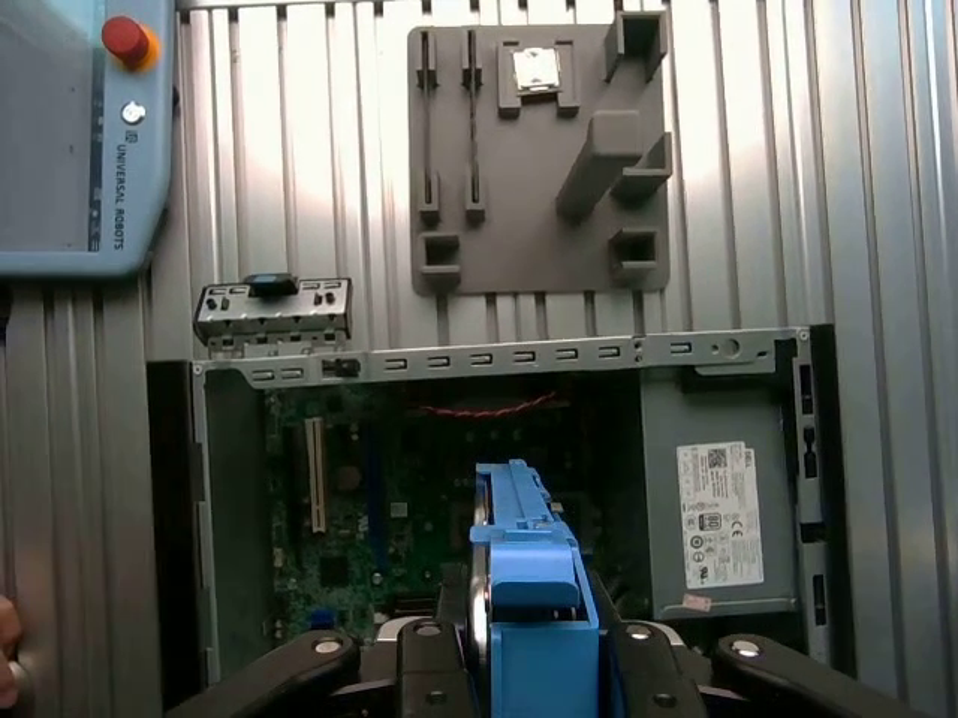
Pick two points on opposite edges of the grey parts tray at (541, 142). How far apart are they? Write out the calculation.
Real span: about 20.2 cm
Opposite edges: (410, 155), (670, 150)
Span in the image = sqrt((670 - 410)^2 + (155 - 150)^2) = 260 px
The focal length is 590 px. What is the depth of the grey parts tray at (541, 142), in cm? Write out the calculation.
Distance = focal length * real span / span in the image = 590 * 20.2 / 260 = 45.8 cm
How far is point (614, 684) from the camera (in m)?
0.105
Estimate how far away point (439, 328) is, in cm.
47.9
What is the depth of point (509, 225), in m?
0.474
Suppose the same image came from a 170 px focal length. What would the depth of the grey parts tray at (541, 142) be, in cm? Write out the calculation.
Distance = focal length * real span / span in the image = 170 * 20.2 / 260 = 13.2 cm
